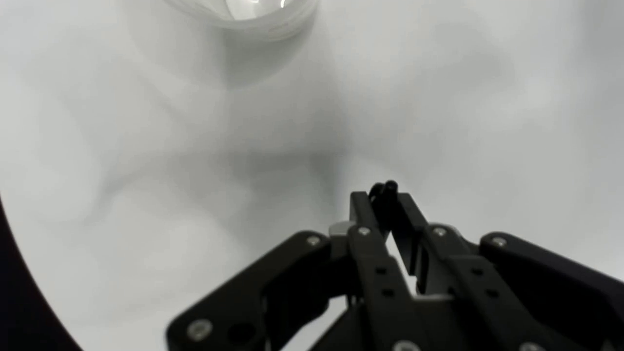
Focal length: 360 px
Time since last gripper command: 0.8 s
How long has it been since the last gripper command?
It has been 0.8 s since the last gripper command.

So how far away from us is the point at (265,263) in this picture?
11cm

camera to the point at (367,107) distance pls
26cm

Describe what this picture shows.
A black robotic gripper reaches over a pale, shadowed surface, with part of a clear round container visible at the top edge.

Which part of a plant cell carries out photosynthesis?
The chloroplast

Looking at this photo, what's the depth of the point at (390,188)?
16cm

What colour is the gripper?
The gripper is black.

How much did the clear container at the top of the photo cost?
The photo can't show that.

